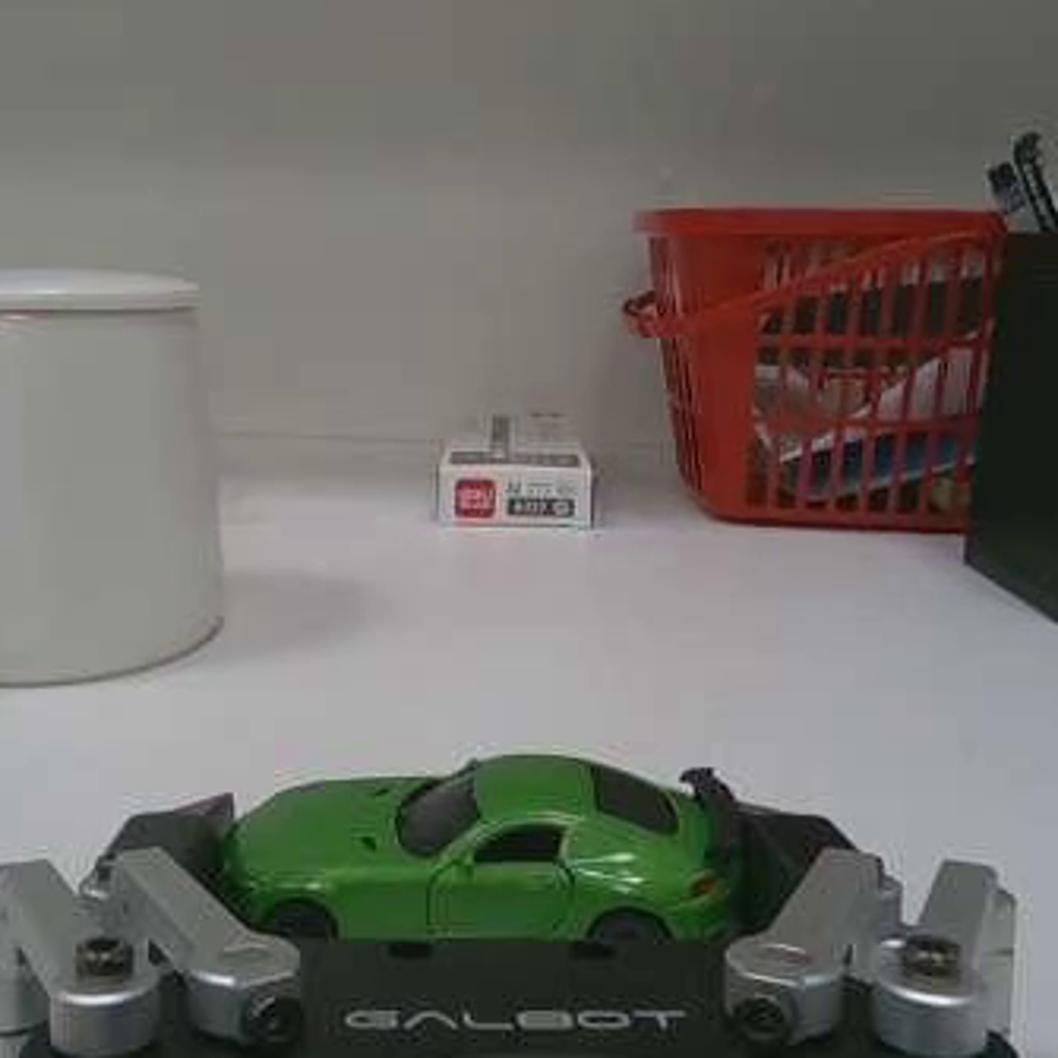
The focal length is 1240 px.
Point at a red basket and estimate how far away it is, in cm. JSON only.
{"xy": [822, 333], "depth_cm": 43.2}
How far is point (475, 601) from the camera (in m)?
0.372
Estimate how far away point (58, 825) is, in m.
0.230
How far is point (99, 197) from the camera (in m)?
0.634
